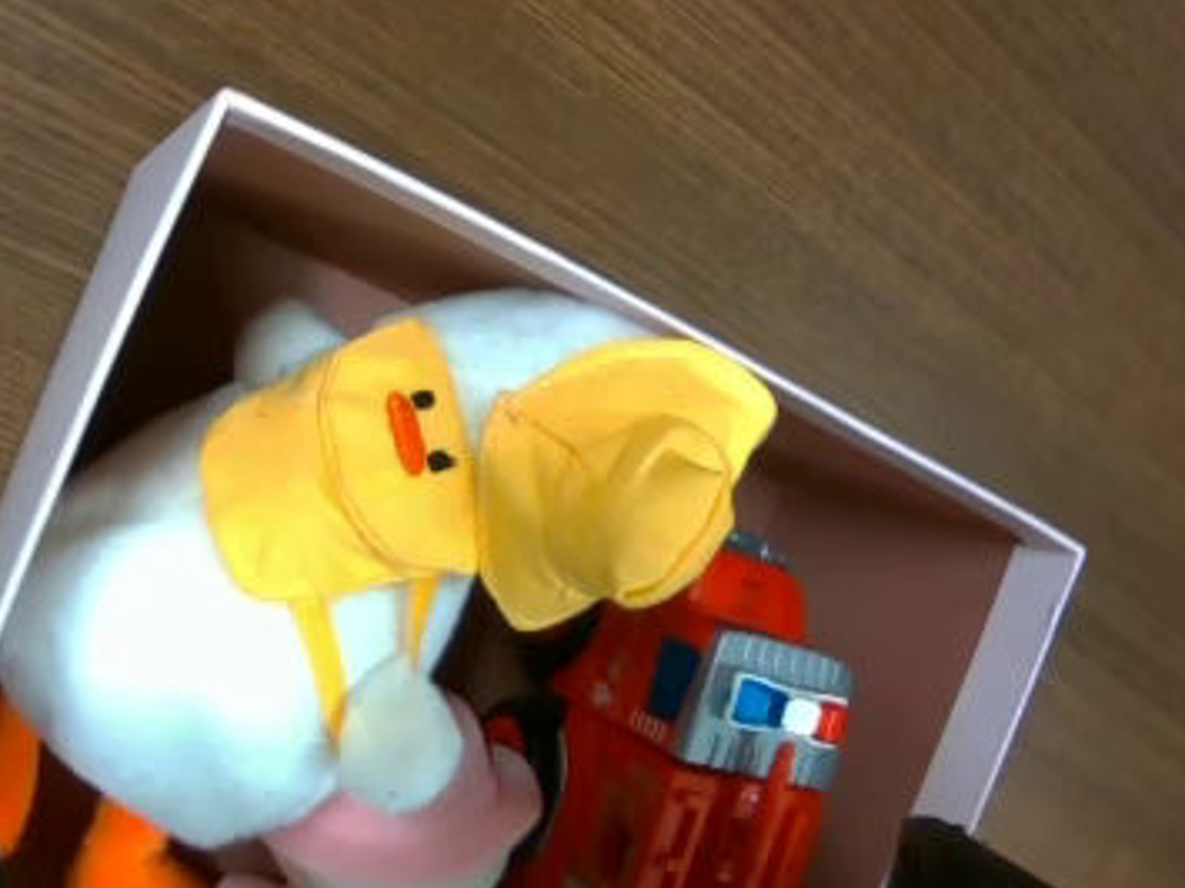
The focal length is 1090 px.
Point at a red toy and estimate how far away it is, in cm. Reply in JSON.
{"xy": [689, 752], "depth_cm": 21.5}
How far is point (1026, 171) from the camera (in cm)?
32.2
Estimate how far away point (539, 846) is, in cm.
23.9
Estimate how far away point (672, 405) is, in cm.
17.0
